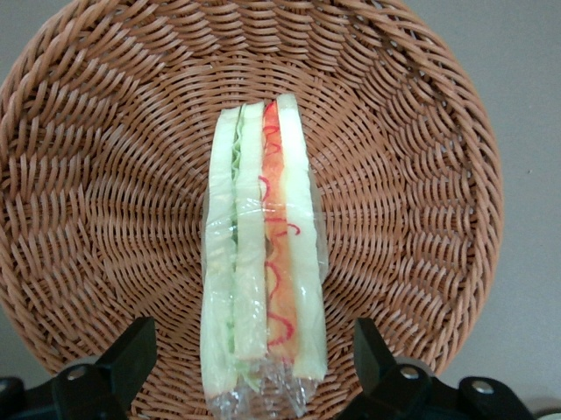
I need to move sideways to line up with the sandwich at (x=264, y=263), and the move is 0.4 centimetres right.
From the fingertips, the distance to the reddish-brown wicker basket at (x=106, y=167) comes to 14.7 centimetres.
Looking through the camera, the sandwich at (x=264, y=263) is about 13.8 centimetres away.
In the gripper frame, the vertical correction needed to align with the sandwich at (x=264, y=263) is 3.6 centimetres up.
